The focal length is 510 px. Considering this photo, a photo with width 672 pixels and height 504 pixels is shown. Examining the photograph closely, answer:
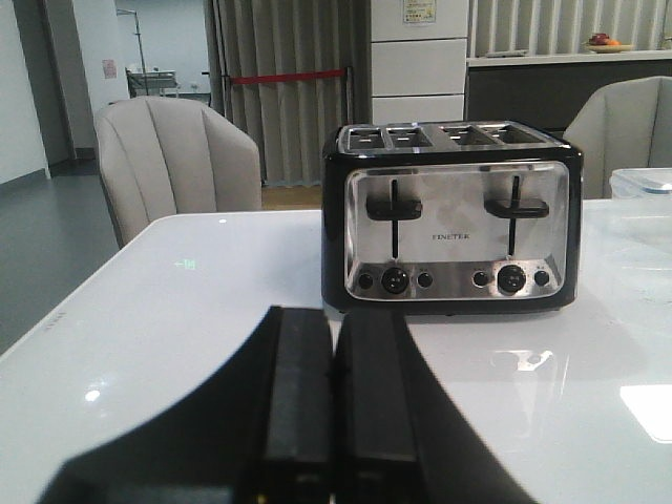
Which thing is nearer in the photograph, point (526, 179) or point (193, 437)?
point (193, 437)

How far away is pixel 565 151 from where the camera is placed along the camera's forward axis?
1.596 ft

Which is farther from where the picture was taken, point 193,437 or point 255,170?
point 255,170

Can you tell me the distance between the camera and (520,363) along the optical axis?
45.7cm

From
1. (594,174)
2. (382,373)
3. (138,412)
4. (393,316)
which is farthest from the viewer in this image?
(594,174)

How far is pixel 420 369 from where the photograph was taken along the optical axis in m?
0.094

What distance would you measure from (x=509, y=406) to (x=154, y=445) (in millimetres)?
386

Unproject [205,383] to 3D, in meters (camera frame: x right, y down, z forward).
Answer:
(-0.021, 0.025, 0.085)

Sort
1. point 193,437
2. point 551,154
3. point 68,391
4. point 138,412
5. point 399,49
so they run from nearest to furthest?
point 193,437, point 138,412, point 68,391, point 551,154, point 399,49

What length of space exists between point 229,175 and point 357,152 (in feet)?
3.878

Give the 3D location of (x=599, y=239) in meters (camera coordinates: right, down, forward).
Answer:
(0.373, 0.016, 0.739)

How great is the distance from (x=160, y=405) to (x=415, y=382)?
0.386m

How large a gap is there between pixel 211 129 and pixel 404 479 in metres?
1.610

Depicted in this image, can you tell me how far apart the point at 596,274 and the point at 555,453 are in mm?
334

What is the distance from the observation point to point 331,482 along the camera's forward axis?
0.072 meters

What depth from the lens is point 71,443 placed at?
1.260 ft

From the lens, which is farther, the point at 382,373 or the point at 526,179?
the point at 526,179

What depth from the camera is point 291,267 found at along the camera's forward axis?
68.6cm

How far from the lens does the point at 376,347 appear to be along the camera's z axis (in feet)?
0.331

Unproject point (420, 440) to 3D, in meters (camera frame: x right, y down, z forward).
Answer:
(0.012, 0.030, 0.075)

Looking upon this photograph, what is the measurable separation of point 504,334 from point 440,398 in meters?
0.450

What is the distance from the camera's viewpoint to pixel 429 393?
8.7 cm

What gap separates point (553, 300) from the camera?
0.516 metres
